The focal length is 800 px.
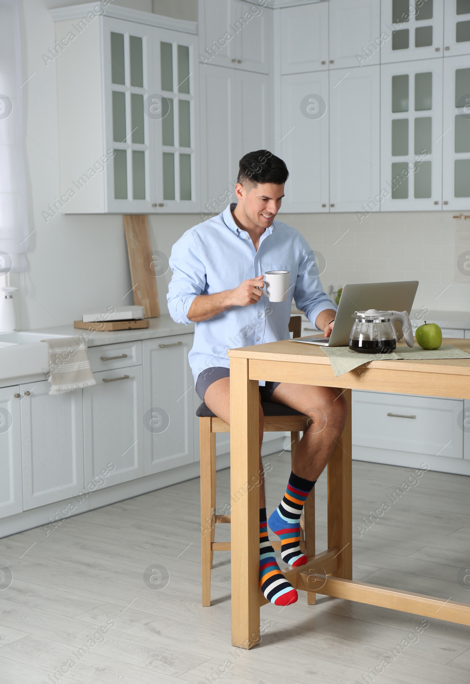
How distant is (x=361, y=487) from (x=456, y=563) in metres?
1.09

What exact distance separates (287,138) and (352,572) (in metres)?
3.13

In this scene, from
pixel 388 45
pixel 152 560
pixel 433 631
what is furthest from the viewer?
pixel 388 45

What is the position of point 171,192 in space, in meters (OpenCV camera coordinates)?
(-0.36, -0.85, 4.52)

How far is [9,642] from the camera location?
8.31 feet

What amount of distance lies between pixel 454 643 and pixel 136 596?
110 cm

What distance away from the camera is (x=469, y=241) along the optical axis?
482 centimetres

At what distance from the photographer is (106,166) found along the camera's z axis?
4.09m

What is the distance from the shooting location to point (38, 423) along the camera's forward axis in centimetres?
359

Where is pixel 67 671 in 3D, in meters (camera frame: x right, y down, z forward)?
(-0.49, 0.97, 2.35)

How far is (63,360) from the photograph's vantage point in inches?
143

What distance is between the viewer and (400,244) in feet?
16.8

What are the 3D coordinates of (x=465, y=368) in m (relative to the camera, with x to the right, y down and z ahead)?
(0.57, 0.07, 1.99)

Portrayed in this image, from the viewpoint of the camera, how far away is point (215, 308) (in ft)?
8.61

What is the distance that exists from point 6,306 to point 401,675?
2.58m

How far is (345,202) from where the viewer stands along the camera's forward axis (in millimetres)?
4988

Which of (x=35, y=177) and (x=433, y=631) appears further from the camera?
(x=35, y=177)

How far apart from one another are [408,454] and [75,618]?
2.50 meters

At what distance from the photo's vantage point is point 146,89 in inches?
168

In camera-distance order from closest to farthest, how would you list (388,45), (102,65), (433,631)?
(433,631)
(102,65)
(388,45)

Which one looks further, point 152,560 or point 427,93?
point 427,93

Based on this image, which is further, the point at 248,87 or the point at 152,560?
the point at 248,87

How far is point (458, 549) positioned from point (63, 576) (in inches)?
63.6
